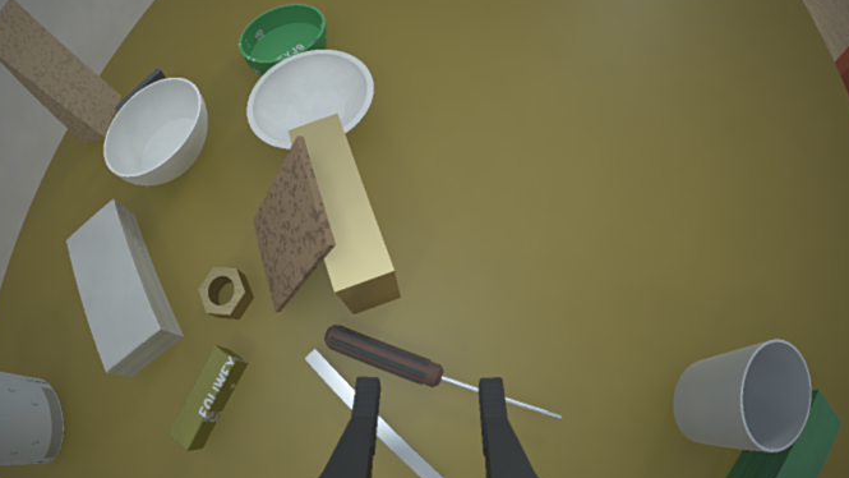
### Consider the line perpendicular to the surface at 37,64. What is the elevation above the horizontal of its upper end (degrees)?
12 deg

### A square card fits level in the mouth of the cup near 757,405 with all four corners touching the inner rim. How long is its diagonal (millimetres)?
65 millimetres

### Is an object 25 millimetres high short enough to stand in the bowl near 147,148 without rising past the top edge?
Yes

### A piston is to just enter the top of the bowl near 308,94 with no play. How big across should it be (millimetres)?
91 millimetres

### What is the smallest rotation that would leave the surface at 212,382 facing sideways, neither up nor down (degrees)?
89 deg

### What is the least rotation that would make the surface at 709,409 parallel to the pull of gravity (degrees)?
2 deg

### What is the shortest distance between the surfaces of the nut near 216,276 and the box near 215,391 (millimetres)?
21 millimetres

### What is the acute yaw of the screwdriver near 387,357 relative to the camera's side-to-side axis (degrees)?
20 deg

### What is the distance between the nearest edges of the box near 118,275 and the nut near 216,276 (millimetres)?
30 millimetres

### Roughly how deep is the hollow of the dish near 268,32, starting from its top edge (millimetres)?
22 millimetres

